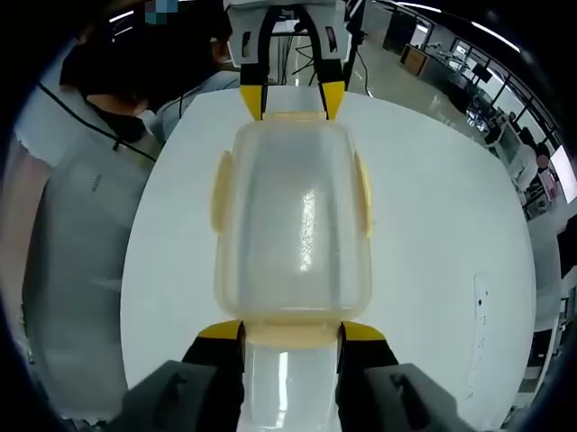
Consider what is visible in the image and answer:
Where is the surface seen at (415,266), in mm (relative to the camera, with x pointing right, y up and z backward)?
(170, -50, -215)

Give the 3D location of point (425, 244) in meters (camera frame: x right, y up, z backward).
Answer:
(0.200, -0.021, -0.228)

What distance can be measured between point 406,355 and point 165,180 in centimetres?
43.5

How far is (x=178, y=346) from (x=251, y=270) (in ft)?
0.472

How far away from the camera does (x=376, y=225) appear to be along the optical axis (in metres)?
0.235

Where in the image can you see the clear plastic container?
[293, 216]

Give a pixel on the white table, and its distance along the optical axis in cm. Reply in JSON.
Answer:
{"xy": [442, 224], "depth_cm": 24.2}

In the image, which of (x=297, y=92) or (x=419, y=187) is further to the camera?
(x=297, y=92)

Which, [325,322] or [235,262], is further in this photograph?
[235,262]

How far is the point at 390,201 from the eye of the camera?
0.821ft

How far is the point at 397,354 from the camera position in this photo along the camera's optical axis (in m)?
0.174

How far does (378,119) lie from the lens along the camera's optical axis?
32.7 centimetres

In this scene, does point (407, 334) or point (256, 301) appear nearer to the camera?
point (256, 301)

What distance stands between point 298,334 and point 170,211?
0.769 feet

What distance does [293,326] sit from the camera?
109 millimetres

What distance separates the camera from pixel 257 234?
18.2 cm

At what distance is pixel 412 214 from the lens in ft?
0.802

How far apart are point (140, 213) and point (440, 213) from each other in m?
0.491

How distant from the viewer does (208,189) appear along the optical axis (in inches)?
9.68
